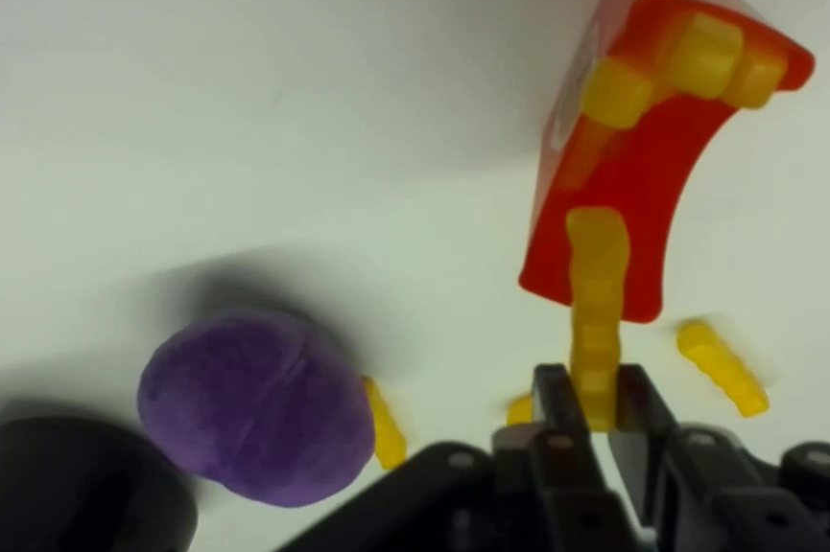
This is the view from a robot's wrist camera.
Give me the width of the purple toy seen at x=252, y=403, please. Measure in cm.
8.6cm

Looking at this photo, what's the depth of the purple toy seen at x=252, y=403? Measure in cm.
23.9cm

